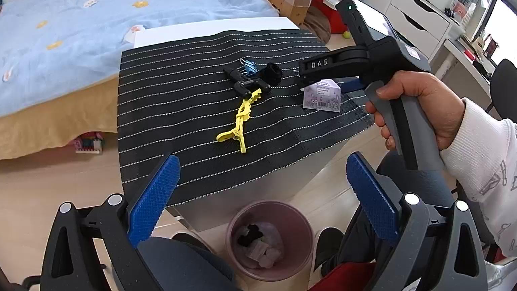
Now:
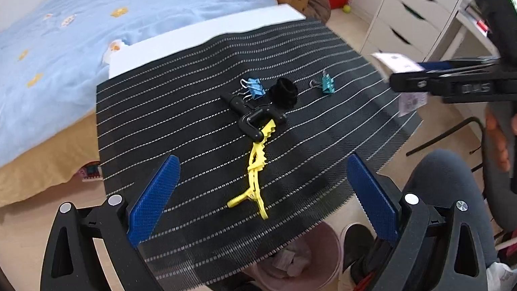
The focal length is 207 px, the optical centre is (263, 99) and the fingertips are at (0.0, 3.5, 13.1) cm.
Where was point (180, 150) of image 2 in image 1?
[187, 101]
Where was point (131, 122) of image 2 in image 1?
[151, 78]
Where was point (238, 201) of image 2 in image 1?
[225, 136]
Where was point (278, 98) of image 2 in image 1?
[267, 76]
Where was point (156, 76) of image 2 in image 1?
[173, 52]
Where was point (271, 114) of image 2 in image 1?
[259, 84]
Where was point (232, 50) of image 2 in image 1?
[236, 42]
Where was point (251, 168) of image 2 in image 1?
[238, 115]
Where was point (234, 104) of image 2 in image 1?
[232, 75]
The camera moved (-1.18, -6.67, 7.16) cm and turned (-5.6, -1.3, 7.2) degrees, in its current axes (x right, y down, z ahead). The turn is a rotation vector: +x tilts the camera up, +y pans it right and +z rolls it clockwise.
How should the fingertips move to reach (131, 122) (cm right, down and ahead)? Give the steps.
In image 1: (151, 78)
Lens distortion: too large to triangulate
Depth by eye ≈ 21.8 cm
Right of the camera ≈ -16.4 cm
Down from the camera ≈ 2.8 cm
From the fingertips = (right, down, depth) - fingertips = (-16.4, 2.8, 21.8) - (0.0, 3.5, 13.1) = (-16.4, -0.7, 8.7) cm
Would closing now pinch that exact spot? no
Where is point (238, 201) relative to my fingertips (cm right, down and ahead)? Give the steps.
In image 1: (225, 136)
Lens distortion: too large to triangulate
Depth by eye ≈ 17.0 cm
Right of the camera ≈ -2.3 cm
Down from the camera ≈ 9.2 cm
From the fingertips = (right, down, depth) - fingertips = (-2.3, 9.2, 17.0) - (0.0, 3.5, 13.1) = (-2.3, 5.7, 3.9) cm
Would closing now pinch that exact spot? no
